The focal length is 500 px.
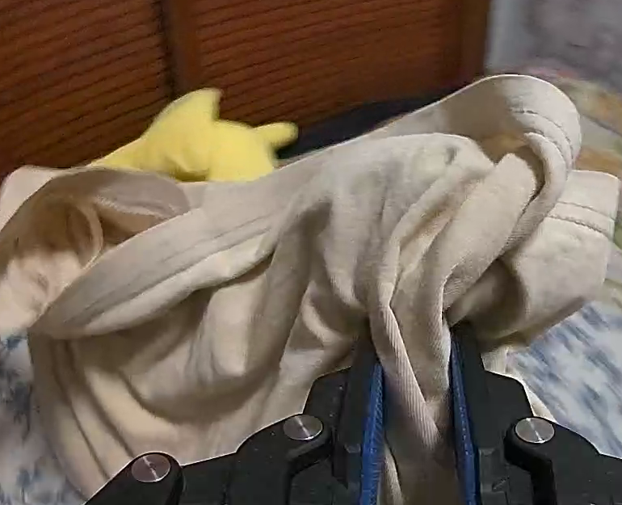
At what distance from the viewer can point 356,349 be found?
0.346 ft

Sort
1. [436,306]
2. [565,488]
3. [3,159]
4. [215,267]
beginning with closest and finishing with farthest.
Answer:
[565,488] → [436,306] → [215,267] → [3,159]

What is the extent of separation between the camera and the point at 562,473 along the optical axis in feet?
0.200

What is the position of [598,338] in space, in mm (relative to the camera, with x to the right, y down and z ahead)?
(327, 107, 503)

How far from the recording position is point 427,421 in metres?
0.094

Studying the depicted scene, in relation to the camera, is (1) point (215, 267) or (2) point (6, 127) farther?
(2) point (6, 127)

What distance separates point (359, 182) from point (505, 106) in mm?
43

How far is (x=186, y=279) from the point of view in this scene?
0.497ft

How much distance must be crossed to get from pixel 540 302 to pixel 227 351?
0.294ft

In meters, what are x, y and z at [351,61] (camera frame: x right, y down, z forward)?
(0.081, -0.421, 1.041)

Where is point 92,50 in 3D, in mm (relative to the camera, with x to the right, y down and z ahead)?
(-392, -328, 750)

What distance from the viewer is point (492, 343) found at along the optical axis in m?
0.111

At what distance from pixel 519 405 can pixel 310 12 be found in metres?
0.975

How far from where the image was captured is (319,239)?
0.127 m

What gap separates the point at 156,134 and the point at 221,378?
1.894 ft

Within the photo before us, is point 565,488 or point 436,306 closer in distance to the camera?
point 565,488

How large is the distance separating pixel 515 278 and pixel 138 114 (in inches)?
35.03

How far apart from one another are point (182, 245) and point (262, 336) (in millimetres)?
40

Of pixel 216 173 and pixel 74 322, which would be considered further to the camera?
pixel 216 173

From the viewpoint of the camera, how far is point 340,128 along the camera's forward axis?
1000mm

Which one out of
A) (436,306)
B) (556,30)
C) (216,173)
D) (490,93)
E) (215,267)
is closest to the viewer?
(436,306)

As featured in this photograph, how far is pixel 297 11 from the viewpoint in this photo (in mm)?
897

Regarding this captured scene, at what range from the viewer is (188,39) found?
0.802 metres
